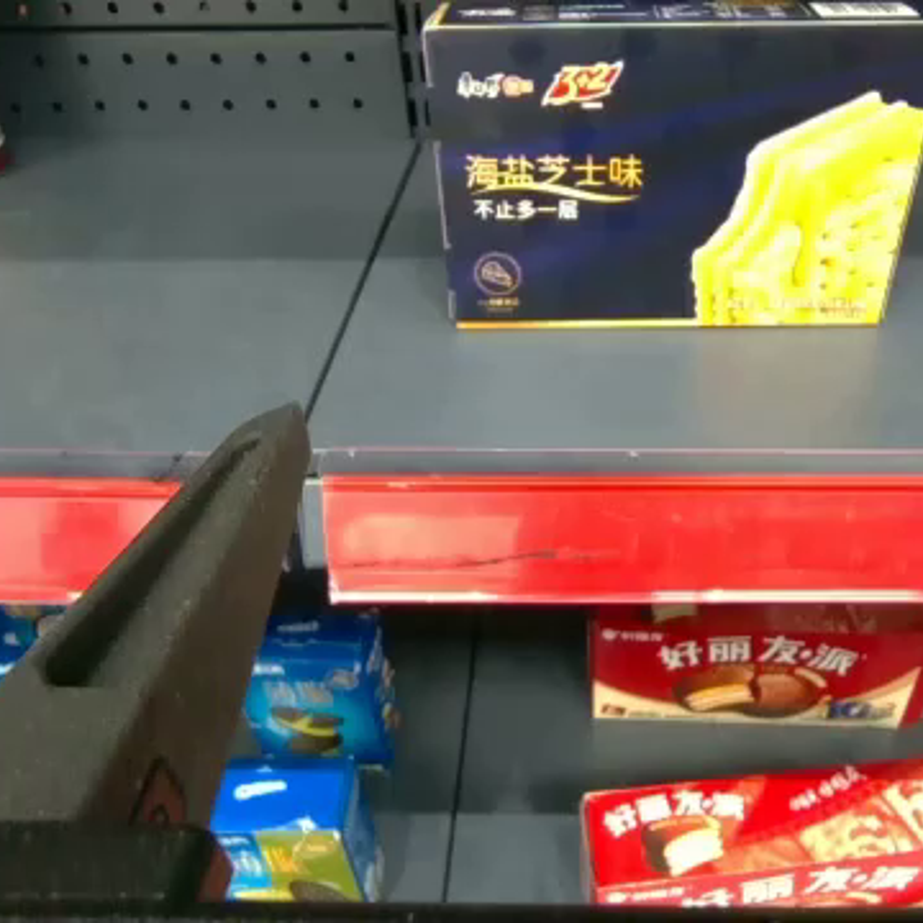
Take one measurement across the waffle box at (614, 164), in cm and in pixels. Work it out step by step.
Physical size ~ 16.3 cm
Edges: (437, 164), (919, 164)
Apparent size = 919 - 437 = 482 px
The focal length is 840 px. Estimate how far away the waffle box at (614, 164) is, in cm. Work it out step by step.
Depth = focal length * physical size / apparent size = 840 * 16.3 / 482 = 28.4 cm
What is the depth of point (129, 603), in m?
0.09
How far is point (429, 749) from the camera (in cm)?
64.2
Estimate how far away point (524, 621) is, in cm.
72.5
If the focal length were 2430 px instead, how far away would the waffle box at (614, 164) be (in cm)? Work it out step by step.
Depth = focal length * physical size / apparent size = 2430 * 16.3 / 482 = 82.2 cm
